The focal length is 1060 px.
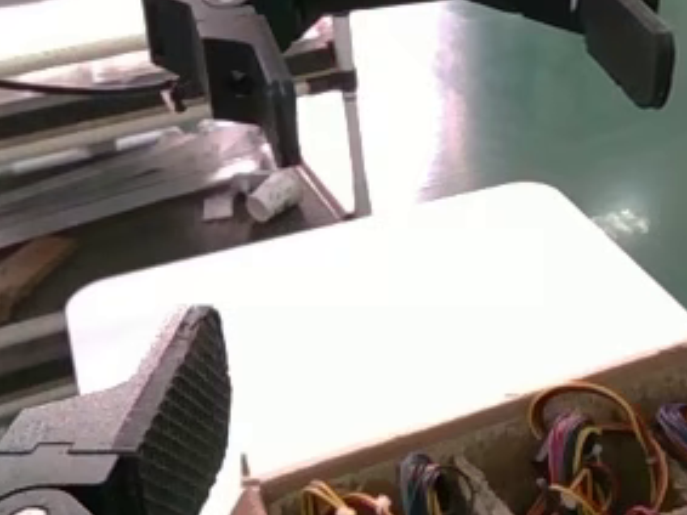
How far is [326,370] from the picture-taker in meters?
0.96

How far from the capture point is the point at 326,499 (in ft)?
1.64

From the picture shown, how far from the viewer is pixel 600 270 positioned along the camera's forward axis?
1.04 m

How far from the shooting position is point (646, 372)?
0.55 metres

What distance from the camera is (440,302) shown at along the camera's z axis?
1031mm

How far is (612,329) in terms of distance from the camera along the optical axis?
0.96m
